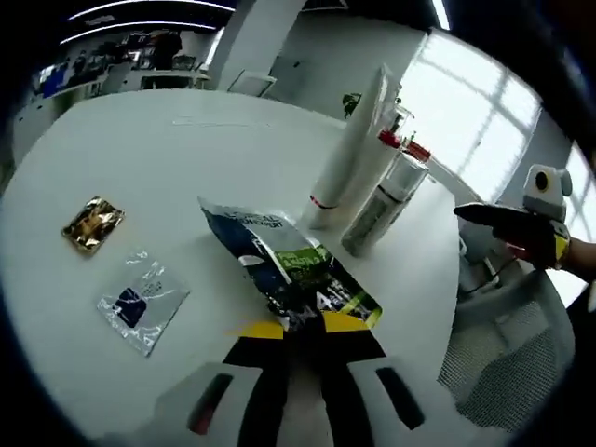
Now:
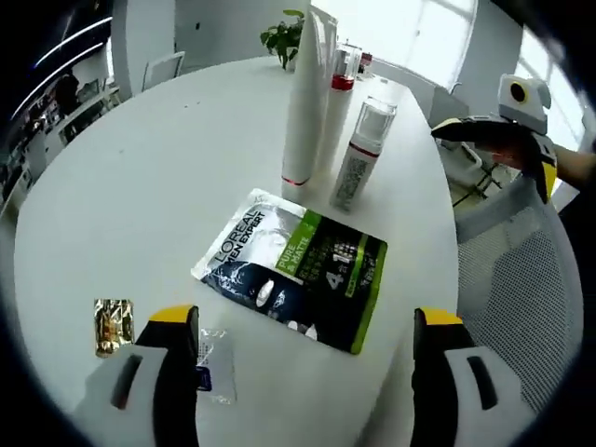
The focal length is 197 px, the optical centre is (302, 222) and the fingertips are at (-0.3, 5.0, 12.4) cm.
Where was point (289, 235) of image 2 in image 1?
[295, 247]
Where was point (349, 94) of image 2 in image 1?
[392, 152]
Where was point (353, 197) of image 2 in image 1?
[364, 241]
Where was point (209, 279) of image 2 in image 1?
[211, 218]
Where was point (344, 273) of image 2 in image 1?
[333, 303]
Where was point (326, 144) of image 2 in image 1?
[358, 186]
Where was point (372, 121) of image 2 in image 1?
[402, 171]
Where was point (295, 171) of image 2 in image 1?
[324, 193]
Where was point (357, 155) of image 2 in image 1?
[380, 196]
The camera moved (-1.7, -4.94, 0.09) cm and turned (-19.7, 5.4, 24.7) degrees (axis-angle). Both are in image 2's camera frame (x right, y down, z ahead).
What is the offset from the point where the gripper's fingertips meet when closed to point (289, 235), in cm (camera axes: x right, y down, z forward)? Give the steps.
In image 1: (295, 247)
Lens distortion: small
With the camera's turn undone = (295, 247) rotated by (19.7, -5.4, -24.7) degrees = (273, 185)
Parallax in y = 185 - 235 = -50 px
Pixels from centre = 185 - 222 = -37 px
Depth = (focal length * move down - pixels from centre * move ahead) / parallax = (197 * (-4.94) - (-37) * 0.09) / (-50) = (-973.18 - (-3.33)) / (-50) = -969.85 / (-50) = 19.4 cm
Right of the camera = (x - centre x) * depth / focal length = (289 - 302) * 19.4 / 197 = -1.3 cm
Down from the camera = (y - centre y) * depth / focal length = (235 - 222) * 19.4 / 197 = 1.3 cm
From the fingertips = (right, down, depth) - fingertips = (-1.3, 1.3, 19.4) - (-0.3, 5.0, 12.4) = (-1.0, -3.7, 7.0) cm
Would the fingertips close on that exact spot? no
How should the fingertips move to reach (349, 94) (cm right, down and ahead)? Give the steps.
In image 1: (392, 152)
Lens distortion: too large to triangulate
Depth ~ 16.2 cm
Right of the camera ~ 4.7 cm
Down from the camera ~ -12.8 cm
From the fingertips = (right, down, depth) - fingertips = (4.7, -12.8, 16.2) - (-0.3, 5.0, 12.4) = (5.0, -17.8, 3.8) cm
Would the fingertips close on that exact spot? no
